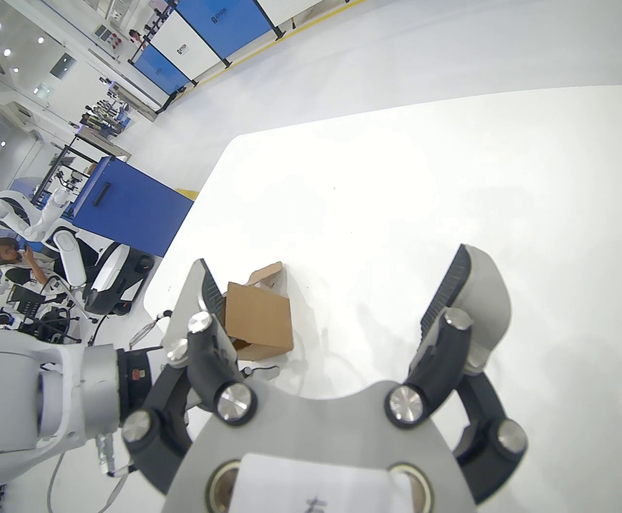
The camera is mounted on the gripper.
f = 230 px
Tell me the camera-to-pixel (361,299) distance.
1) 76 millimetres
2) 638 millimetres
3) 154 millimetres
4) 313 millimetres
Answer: 4)
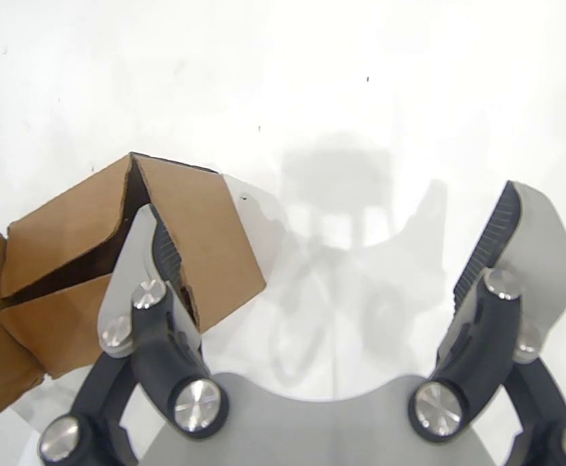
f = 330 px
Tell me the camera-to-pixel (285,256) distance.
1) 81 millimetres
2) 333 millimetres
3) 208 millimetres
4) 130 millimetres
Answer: 3)
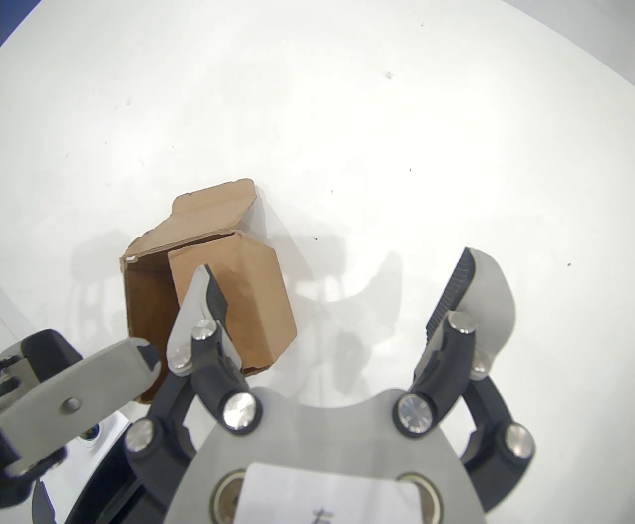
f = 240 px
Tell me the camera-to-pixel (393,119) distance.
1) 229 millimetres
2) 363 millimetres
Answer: 1)
